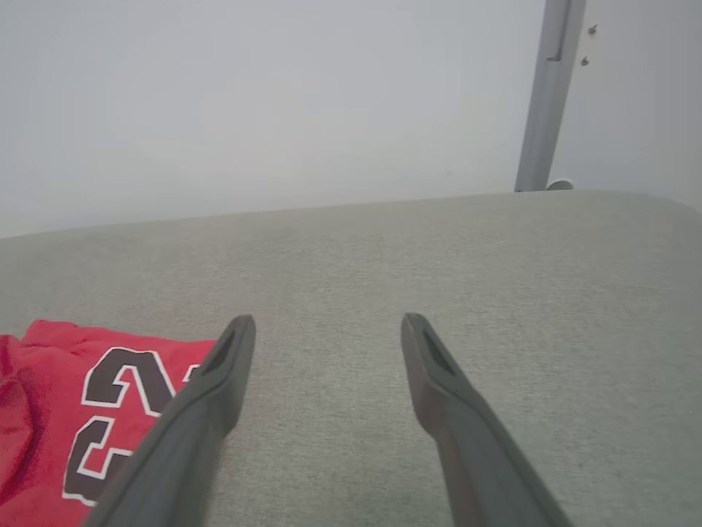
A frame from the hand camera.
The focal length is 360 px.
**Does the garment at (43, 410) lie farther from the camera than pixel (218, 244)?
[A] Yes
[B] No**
[B] No

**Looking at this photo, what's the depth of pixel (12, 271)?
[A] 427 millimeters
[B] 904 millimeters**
[A] 427 millimeters

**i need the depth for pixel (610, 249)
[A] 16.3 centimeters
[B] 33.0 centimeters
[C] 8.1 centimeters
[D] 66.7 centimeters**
[B] 33.0 centimeters

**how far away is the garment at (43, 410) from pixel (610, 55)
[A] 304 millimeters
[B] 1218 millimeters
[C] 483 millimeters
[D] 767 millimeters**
[D] 767 millimeters

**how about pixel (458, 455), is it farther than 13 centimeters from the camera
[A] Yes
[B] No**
[B] No

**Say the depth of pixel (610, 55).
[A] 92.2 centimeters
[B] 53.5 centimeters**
[B] 53.5 centimeters

